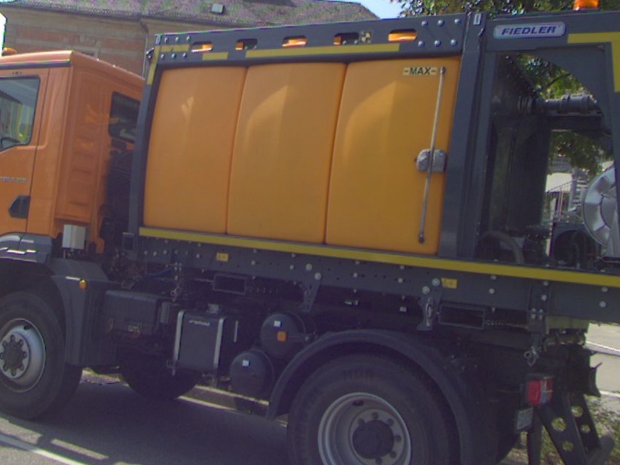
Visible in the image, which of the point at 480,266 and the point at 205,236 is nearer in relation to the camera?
the point at 480,266

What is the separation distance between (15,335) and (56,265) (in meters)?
0.70

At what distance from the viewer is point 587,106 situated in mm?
6093

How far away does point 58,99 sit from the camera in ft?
20.2

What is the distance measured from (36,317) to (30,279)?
836 millimetres

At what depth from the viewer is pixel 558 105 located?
20.4ft

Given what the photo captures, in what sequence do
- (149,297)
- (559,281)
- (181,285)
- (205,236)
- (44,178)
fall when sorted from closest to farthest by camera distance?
(559,281) → (205,236) → (149,297) → (44,178) → (181,285)

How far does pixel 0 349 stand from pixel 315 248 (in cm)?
302

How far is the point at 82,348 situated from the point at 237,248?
1.51 metres

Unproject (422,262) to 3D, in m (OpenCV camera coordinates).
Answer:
(0.64, 0.17, 4.68)

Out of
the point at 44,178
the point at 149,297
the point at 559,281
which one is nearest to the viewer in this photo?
the point at 559,281

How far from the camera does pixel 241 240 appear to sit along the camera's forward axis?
520cm

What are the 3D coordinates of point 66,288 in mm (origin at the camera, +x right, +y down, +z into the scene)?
(-1911, 419, 5819)

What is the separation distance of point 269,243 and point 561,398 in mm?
1974

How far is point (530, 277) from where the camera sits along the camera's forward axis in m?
4.45

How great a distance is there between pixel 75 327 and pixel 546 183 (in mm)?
3961

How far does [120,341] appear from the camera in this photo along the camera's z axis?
6287 millimetres

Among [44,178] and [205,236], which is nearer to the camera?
[205,236]

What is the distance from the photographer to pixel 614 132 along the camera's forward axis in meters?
5.97

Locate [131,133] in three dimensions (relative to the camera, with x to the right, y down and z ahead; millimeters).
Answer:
(-1345, -716, 5662)

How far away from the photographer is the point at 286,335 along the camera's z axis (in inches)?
200

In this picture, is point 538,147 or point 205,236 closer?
point 205,236

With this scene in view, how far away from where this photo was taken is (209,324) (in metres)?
5.52
